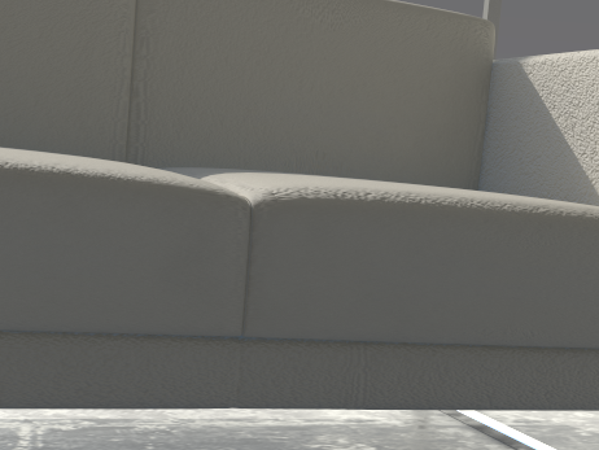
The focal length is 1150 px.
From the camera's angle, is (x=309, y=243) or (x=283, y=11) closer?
(x=309, y=243)

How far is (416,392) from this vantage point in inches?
46.2

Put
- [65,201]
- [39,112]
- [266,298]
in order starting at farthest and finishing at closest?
[39,112] → [266,298] → [65,201]

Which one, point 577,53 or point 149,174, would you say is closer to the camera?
point 149,174

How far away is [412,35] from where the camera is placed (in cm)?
178

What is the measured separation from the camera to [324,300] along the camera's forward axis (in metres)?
1.12

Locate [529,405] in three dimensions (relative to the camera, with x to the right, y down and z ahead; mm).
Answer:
(250, 195, 1225)

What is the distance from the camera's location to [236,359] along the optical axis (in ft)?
3.64

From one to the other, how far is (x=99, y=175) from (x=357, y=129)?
0.76 m

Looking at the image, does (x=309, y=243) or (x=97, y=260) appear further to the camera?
(x=309, y=243)

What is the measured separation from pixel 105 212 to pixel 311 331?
228mm

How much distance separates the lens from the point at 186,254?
1069 millimetres

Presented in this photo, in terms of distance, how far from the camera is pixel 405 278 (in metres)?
1.14

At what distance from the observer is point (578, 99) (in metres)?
1.60

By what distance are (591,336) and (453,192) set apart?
0.22m

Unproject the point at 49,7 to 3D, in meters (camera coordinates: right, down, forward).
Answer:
(-0.33, -0.29, 1.60)

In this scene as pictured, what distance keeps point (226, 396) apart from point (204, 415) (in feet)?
2.20

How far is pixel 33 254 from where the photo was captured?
1.02 metres

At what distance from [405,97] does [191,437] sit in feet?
2.00

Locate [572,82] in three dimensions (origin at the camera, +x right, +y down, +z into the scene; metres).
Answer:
(0.38, -0.20, 1.62)

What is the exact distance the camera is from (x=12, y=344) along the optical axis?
1.04 metres

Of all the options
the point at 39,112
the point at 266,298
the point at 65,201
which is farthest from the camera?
the point at 39,112

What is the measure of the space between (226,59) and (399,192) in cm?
59
